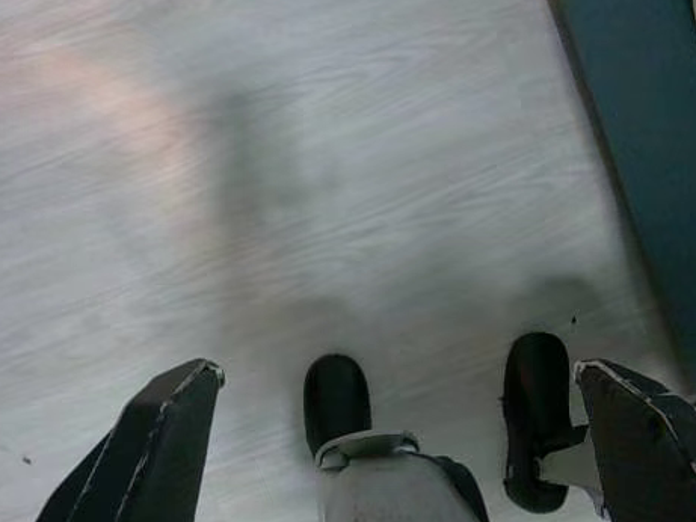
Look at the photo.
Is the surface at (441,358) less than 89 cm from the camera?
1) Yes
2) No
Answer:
1
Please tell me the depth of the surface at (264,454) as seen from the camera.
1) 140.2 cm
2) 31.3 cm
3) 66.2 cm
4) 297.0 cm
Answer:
3
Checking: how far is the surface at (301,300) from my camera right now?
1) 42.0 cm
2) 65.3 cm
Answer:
2
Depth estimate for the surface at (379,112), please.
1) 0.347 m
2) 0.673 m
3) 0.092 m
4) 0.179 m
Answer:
2
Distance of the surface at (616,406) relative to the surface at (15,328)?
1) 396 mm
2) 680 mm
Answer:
2
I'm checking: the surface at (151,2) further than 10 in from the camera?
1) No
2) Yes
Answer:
2
